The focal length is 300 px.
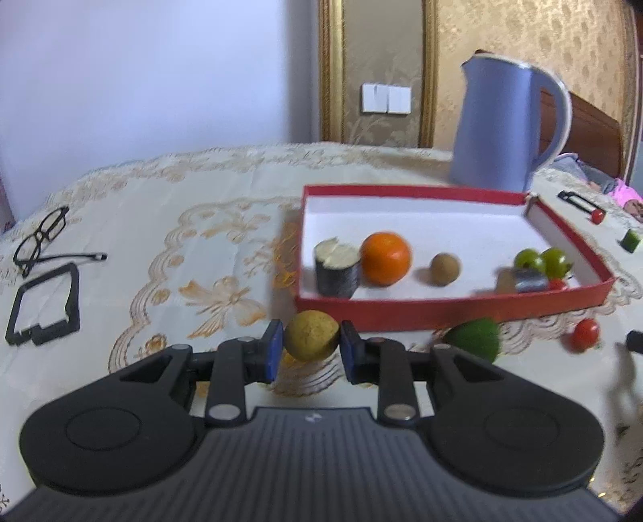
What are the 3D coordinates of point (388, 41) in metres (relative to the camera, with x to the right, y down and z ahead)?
(0.231, -0.657, 0.732)

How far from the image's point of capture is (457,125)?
97.4 centimetres

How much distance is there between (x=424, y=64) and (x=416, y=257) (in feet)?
2.814

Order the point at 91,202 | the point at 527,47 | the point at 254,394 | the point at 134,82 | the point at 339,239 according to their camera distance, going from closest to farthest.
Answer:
the point at 254,394 < the point at 339,239 < the point at 91,202 < the point at 134,82 < the point at 527,47

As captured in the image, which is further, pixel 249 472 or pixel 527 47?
pixel 527 47

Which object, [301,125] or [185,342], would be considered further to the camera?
[301,125]

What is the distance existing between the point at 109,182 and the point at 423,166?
61.9cm

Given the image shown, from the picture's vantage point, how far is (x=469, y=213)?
33.9cm

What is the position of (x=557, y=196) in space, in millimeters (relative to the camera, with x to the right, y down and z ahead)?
(486, -116, 443)

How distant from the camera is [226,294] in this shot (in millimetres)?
227

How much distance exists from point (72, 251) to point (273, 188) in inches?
11.35

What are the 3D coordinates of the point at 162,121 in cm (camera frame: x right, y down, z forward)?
(-46.9, -41.4, 78.2)

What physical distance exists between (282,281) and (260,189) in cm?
20.7

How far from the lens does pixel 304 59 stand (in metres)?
0.784

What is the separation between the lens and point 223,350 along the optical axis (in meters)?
0.093

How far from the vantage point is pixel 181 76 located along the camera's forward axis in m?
0.726

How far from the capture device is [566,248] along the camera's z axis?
26.0 cm

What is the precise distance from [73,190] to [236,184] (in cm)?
40.2

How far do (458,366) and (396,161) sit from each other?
1.700ft

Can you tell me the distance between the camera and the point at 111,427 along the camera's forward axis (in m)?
0.046

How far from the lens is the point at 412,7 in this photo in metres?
0.675

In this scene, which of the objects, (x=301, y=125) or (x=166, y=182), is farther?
(x=301, y=125)

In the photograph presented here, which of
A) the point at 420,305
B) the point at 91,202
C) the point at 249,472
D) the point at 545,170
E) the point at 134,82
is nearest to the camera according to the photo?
the point at 249,472
